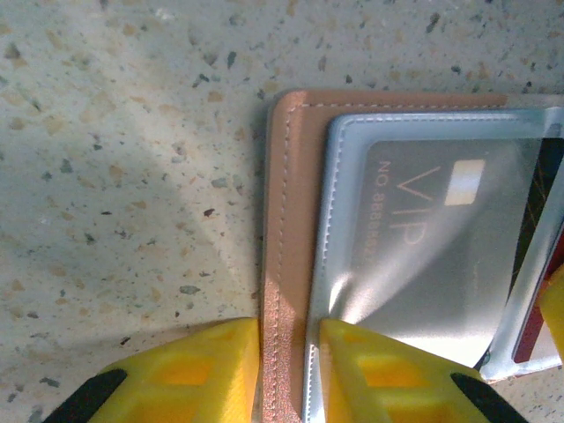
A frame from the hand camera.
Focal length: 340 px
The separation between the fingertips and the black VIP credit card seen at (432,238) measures 0.05 m.
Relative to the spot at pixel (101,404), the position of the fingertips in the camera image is higher.
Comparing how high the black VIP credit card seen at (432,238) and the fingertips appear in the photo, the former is higher.
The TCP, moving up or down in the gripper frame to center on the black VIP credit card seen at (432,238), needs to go 0.03 m up.
